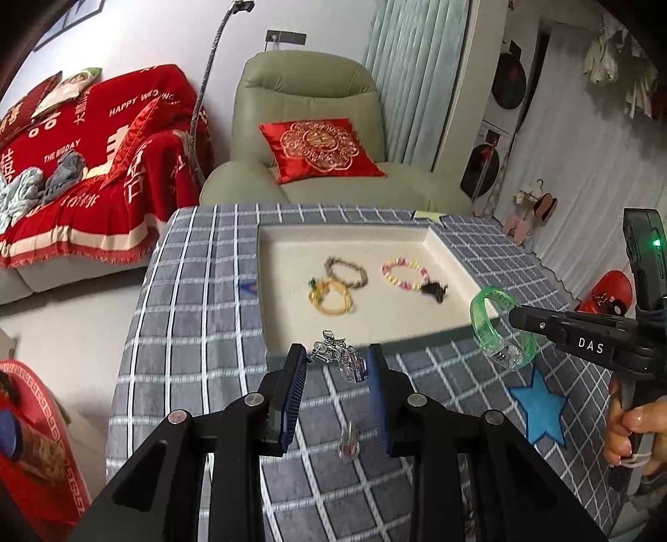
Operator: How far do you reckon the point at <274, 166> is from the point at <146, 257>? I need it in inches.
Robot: 25.6
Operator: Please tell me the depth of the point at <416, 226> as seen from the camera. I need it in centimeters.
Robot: 42.2
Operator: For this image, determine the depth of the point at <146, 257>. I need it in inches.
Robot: 28.0
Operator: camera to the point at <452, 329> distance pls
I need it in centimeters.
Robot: 25.3
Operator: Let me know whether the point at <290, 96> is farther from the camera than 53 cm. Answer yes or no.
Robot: Yes
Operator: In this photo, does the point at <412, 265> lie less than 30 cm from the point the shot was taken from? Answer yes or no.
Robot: No
